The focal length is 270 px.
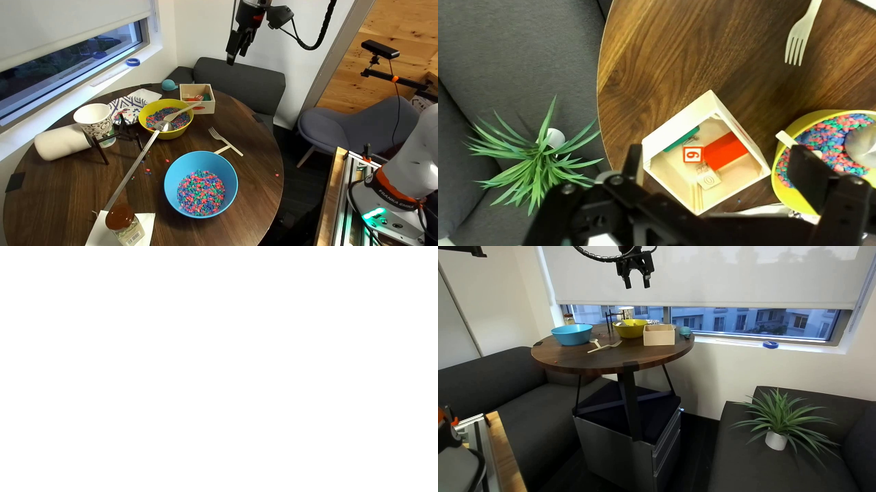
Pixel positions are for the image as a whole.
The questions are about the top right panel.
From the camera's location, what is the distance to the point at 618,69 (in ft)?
1.227

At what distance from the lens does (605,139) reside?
1.407 ft

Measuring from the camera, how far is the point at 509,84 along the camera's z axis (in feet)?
3.532

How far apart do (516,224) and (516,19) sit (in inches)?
33.44

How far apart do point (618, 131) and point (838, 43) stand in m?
0.325

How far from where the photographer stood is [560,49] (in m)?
1.010

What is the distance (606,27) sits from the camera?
348 mm

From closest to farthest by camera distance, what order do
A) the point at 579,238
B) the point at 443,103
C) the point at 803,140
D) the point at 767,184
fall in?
the point at 579,238 < the point at 803,140 < the point at 767,184 < the point at 443,103

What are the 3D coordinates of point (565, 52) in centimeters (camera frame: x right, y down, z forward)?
(-34.0, -26.1, 101.6)

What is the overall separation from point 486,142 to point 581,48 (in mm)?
537

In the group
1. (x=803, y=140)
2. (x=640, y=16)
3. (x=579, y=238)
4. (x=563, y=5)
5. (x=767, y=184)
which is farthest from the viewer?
(x=563, y=5)

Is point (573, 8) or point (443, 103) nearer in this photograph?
point (573, 8)

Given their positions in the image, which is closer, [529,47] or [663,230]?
[663,230]

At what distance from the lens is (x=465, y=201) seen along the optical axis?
1130 millimetres

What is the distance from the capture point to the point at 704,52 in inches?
14.07

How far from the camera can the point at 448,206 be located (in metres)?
1.067

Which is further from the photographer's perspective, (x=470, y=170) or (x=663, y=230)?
(x=470, y=170)

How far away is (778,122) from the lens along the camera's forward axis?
15.76 inches

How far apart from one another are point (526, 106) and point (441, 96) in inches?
12.45

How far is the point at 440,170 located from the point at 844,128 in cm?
128.7

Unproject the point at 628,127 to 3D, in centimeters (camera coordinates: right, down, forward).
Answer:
(-4.4, 0.7, 41.6)

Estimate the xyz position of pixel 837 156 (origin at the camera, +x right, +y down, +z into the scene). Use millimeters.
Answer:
(266, 49, 393)

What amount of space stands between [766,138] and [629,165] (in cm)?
33.8
